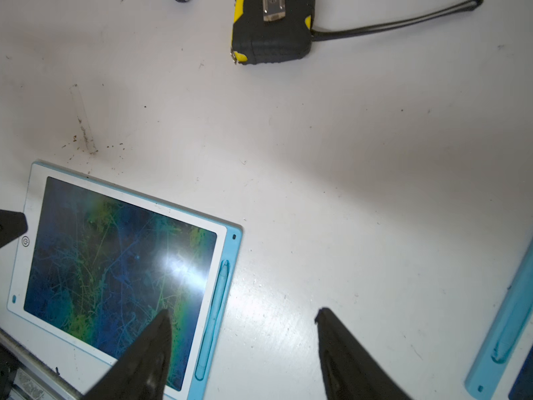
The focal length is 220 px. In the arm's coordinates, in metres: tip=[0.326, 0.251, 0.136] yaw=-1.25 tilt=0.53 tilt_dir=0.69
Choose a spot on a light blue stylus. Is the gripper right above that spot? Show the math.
Light blue stylus: at (215, 311)
Spot straight below the gripper: (266, 256)
Error right in the image ≈ -0.052 m
Error up in the image ≈ -0.056 m
Image right, in the arm's axes = (cos(yaw), sin(yaw)) = (cos(-1.25), sin(-1.25)) = (0.315, -0.949)
Image up, in the arm's axes = (-sin(yaw), cos(yaw)) = (0.949, 0.315)
Move = error right × image right + error up × image up = -0.052 × (0.315, -0.949) + (-0.056) × (0.949, 0.315) = (-0.070, 0.032) m
New position = tip + move = (0.326, 0.251) + (-0.070, 0.032) = (0.256, 0.283) m
Distance to move = √((-0.070)² + 0.032²) = 0.077 m
Lined up (within 0.02 m)? 0.077 ≥ 0.02, so no
